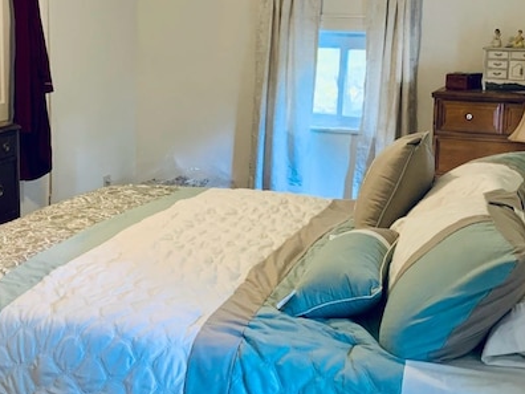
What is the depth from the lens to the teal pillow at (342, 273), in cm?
204.7
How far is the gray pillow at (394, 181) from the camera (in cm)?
266.6
